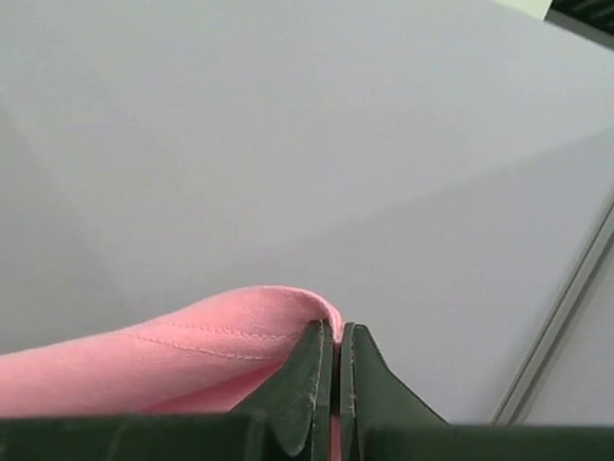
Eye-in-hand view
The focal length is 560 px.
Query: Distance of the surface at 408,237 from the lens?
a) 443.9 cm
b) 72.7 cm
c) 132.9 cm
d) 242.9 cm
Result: b)
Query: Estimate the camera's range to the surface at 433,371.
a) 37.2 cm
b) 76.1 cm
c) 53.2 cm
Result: b)
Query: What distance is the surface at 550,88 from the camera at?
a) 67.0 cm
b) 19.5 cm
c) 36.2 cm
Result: a)
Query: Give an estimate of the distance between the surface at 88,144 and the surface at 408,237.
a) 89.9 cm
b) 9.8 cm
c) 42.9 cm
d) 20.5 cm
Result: c)
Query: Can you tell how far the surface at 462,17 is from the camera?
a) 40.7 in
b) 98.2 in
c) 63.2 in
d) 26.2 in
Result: d)
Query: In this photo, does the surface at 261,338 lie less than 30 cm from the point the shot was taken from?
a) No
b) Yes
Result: b)
